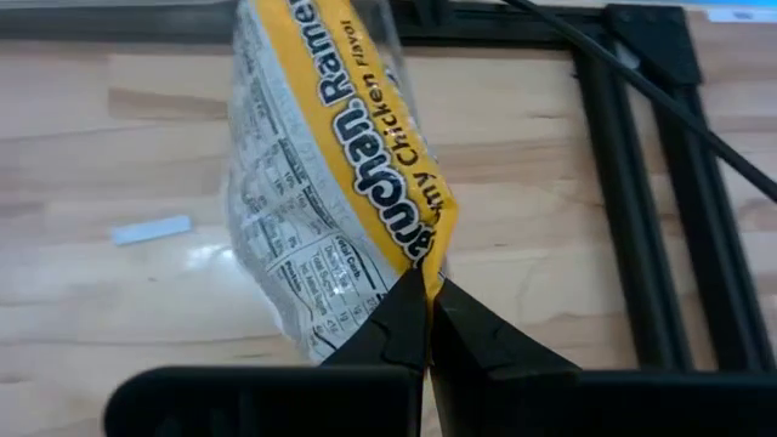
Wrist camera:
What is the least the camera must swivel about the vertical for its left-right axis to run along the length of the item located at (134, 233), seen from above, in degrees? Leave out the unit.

13

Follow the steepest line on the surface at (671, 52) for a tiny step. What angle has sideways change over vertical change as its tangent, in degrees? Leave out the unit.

89

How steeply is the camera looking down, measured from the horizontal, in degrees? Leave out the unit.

75

